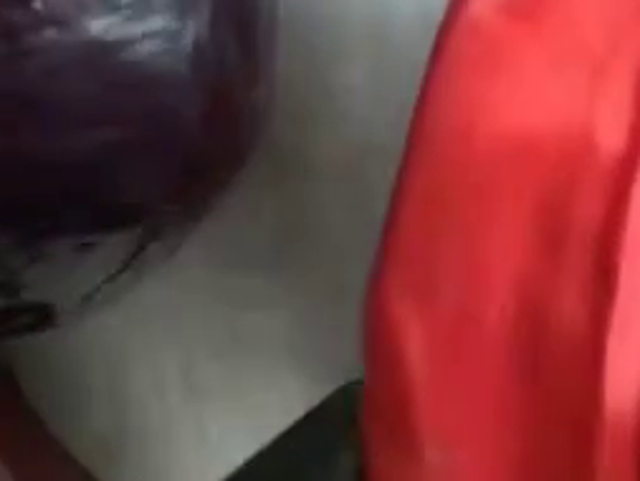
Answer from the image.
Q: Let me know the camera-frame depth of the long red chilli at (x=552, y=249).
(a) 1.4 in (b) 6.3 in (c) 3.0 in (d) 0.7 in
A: c
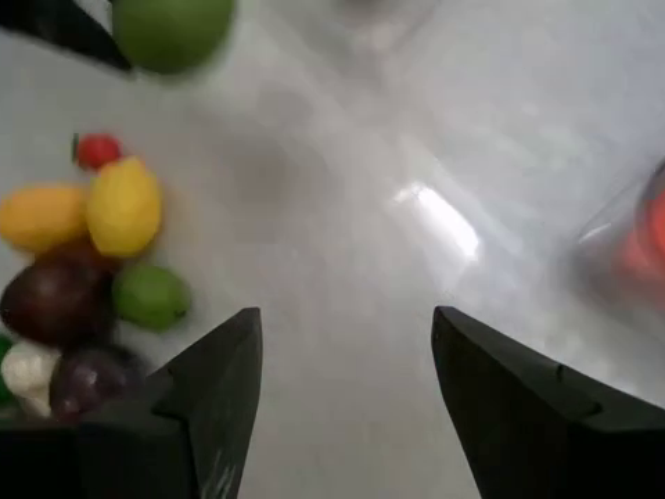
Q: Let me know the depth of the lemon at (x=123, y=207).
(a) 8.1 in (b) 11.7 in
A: b
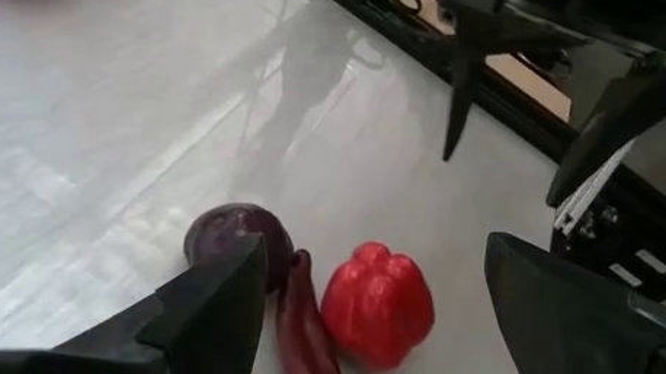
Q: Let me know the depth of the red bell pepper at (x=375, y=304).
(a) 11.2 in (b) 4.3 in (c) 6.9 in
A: a
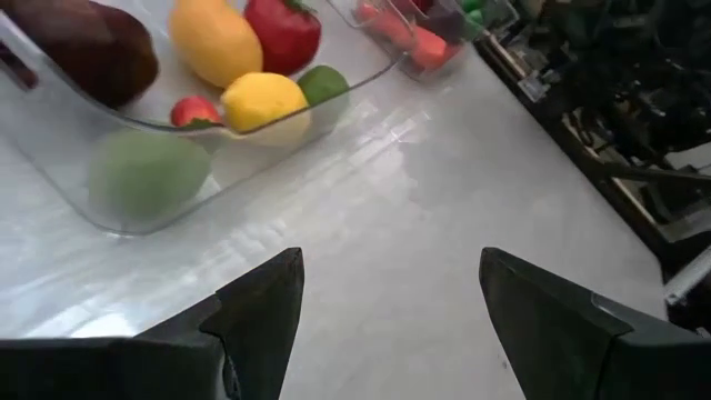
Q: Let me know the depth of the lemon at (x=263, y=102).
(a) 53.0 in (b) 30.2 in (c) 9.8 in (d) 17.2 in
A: c
